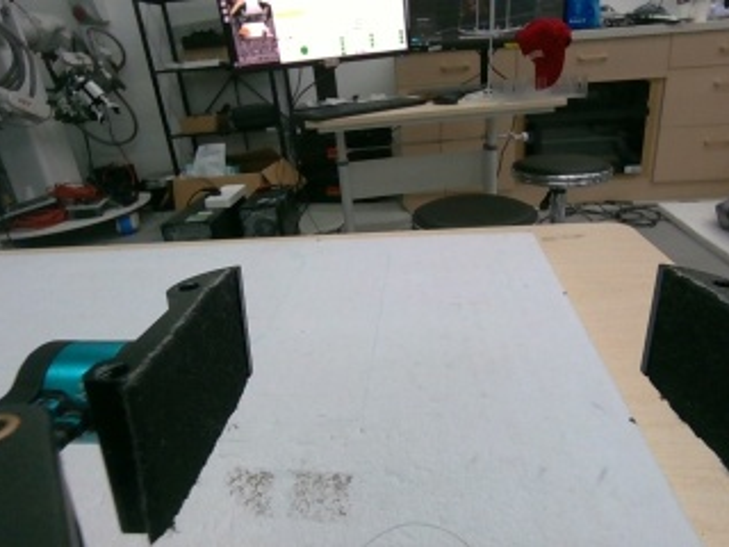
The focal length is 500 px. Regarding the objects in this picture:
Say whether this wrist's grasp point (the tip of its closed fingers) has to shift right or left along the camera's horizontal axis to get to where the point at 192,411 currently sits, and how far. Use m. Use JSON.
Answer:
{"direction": "left", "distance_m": 0.043}

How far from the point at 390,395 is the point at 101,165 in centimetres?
368.6

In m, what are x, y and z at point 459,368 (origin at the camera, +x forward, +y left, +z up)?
(0.258, -0.050, -0.050)

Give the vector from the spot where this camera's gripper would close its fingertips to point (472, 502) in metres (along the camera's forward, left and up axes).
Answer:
(0.069, -0.025, -0.079)

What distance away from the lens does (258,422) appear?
0.237 metres

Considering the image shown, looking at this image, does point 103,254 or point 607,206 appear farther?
point 607,206

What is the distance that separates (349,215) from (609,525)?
1.883m

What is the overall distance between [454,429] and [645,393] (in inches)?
4.45

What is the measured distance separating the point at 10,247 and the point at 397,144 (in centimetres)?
204.4

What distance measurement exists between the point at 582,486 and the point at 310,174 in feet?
9.357

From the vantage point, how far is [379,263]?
15.92 inches

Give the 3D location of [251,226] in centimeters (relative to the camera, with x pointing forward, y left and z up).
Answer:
(187.1, 41.5, 17.4)

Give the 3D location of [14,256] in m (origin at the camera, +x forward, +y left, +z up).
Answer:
(0.513, 0.348, 0.017)

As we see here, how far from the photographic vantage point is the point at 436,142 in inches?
104.73

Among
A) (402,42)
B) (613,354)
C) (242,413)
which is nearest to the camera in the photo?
(242,413)

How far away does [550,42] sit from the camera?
1.458 m

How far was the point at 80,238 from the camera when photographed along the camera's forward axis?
9.290ft

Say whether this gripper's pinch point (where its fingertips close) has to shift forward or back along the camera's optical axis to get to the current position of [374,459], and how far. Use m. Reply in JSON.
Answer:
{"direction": "forward", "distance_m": 0.095}

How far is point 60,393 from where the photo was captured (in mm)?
72

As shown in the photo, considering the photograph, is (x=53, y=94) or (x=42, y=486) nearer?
(x=42, y=486)

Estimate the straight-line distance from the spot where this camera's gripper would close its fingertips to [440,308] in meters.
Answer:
0.214

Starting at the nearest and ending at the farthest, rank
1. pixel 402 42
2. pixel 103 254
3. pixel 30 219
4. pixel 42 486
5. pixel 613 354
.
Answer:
pixel 42 486 < pixel 613 354 < pixel 103 254 < pixel 402 42 < pixel 30 219

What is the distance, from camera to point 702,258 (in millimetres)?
1999

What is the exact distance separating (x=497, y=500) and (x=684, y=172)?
298.3 centimetres

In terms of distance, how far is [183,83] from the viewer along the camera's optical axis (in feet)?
11.148

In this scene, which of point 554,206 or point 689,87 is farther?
point 689,87

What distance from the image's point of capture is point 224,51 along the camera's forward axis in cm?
311.0
